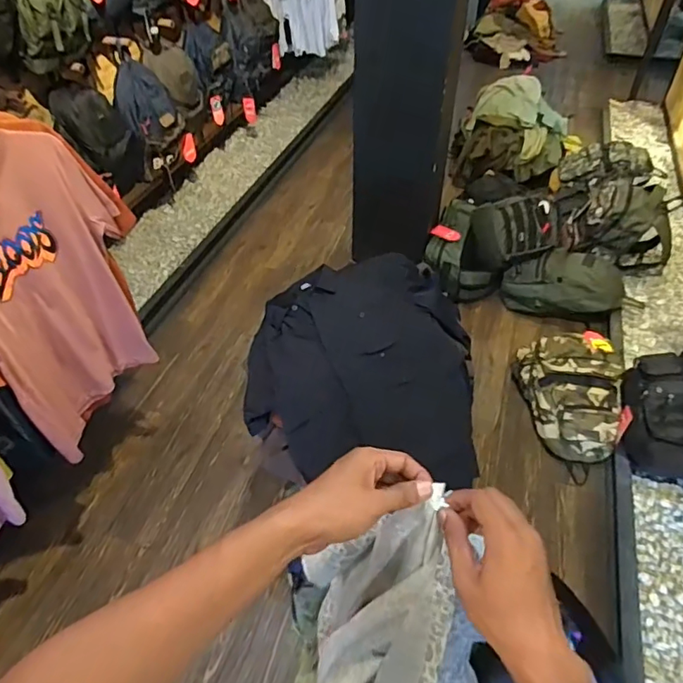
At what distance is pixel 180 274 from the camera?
2.30 meters

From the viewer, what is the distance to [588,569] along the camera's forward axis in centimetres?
148.2

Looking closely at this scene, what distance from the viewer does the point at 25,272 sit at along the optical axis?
3.624 feet

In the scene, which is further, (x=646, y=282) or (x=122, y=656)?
(x=646, y=282)

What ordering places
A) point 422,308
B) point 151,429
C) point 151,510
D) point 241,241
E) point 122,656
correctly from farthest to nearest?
1. point 241,241
2. point 151,429
3. point 151,510
4. point 422,308
5. point 122,656

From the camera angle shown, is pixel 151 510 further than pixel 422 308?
Yes

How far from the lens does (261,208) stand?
2.64 meters

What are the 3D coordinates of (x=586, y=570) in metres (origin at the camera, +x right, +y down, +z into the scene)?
(0.696, 0.652, 1.480)

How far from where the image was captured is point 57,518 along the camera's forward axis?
1.63 m

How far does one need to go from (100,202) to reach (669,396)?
162.6 cm

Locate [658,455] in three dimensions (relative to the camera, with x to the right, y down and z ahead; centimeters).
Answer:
(94.4, 33.8, 154.8)

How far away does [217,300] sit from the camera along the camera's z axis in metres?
2.23

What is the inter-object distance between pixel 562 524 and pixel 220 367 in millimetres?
1293

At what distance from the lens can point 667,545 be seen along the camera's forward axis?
4.838 feet

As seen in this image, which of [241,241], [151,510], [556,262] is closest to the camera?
[151,510]

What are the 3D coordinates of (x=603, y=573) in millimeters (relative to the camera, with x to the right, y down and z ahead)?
(736, 651, 1459)

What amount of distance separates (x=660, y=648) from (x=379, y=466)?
1295 mm

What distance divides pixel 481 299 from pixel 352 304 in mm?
1187

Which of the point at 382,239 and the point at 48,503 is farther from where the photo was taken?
the point at 382,239

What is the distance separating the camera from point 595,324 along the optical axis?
2139 millimetres

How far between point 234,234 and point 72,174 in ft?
4.42

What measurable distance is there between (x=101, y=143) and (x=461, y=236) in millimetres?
1432

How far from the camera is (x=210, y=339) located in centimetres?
210.5
